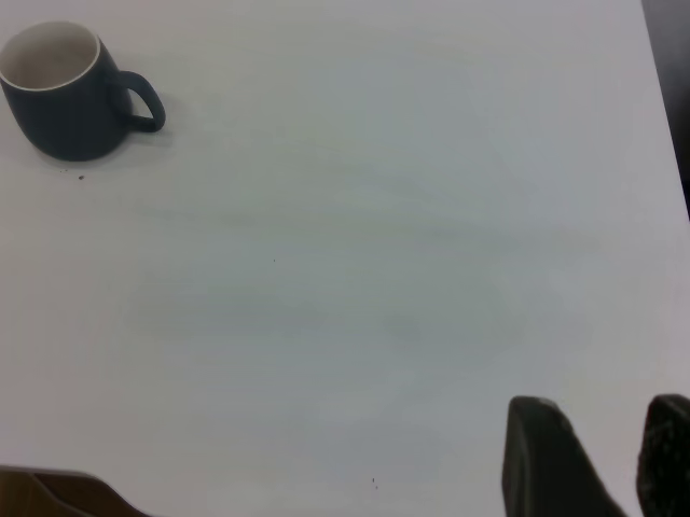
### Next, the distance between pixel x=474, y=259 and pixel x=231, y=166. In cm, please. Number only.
22.5

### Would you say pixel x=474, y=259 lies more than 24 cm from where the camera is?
Yep

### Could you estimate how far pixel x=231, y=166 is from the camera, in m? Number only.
0.576

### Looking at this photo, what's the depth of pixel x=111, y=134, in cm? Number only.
56.1

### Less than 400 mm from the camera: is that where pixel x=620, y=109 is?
Nope

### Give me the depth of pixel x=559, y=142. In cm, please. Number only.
58.8

